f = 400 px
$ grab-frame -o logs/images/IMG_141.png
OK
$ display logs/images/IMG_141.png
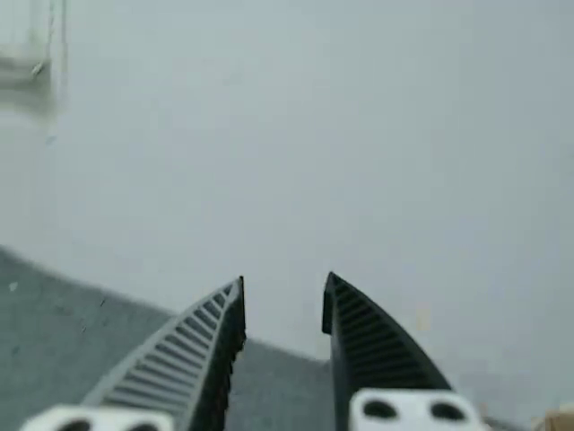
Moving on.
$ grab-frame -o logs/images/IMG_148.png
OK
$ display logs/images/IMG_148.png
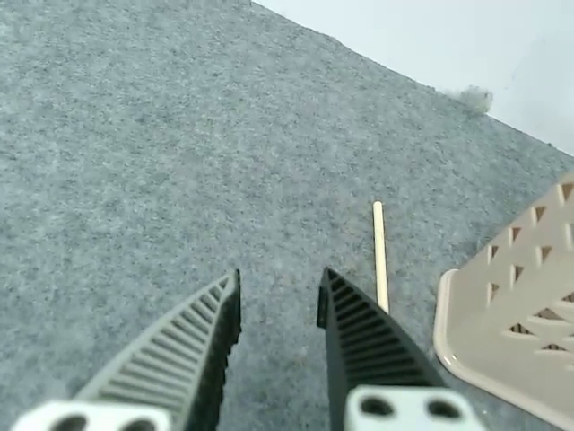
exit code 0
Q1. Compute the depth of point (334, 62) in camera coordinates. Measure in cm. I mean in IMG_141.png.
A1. The camera sees point (334, 62) at a depth of 36.3 centimetres.

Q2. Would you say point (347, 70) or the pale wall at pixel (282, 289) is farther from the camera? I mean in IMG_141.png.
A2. Between point (347, 70) and the pale wall at pixel (282, 289), the greater distance from the camera belongs to the pale wall at pixel (282, 289).

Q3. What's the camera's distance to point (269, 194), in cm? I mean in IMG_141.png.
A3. The distance from the camera to point (269, 194) is 41.7 centimetres.

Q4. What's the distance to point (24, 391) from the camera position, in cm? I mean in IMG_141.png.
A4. The camera's distance to point (24, 391) comes out to 36.9 centimetres.

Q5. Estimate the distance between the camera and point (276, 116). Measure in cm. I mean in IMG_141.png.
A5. The depth of point (276, 116) is 38.6 centimetres.

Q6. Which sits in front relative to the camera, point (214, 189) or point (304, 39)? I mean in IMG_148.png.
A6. Of point (214, 189) and point (304, 39), the shallower in depth is point (214, 189).

